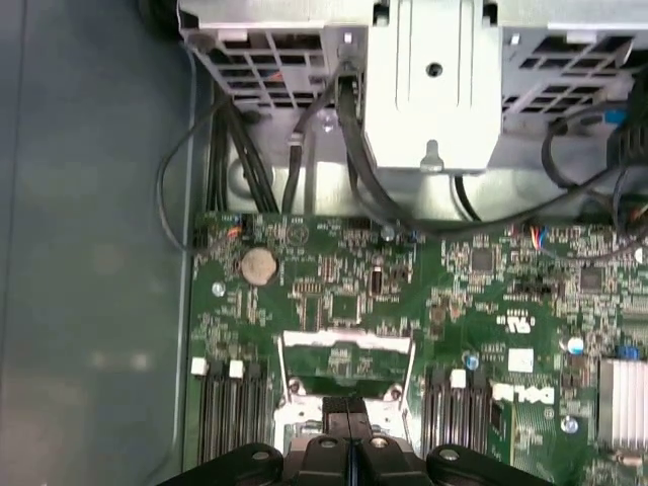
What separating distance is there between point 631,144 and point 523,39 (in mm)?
63

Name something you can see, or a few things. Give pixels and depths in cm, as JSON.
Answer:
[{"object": "cpu cover", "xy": [344, 338], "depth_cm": 18.1}]

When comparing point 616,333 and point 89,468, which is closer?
point 89,468

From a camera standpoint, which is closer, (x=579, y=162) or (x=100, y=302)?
(x=100, y=302)

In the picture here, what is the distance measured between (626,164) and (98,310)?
0.22m

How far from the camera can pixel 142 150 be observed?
0.18 meters

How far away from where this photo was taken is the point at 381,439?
0.359ft

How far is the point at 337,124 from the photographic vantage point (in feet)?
0.79

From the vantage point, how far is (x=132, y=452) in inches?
7.04

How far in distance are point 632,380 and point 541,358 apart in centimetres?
4.4

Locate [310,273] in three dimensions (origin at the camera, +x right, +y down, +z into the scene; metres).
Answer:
(-0.006, 0.015, 0.226)

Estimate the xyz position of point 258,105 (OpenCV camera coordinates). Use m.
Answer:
(-0.037, -0.082, 0.233)

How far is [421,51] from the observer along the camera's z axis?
14.4 centimetres

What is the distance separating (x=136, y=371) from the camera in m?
0.18

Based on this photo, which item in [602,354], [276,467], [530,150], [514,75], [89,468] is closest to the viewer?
[276,467]

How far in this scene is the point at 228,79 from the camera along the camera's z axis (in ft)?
0.65

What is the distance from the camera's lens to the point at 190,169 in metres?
0.23

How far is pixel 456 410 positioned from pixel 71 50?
233 mm
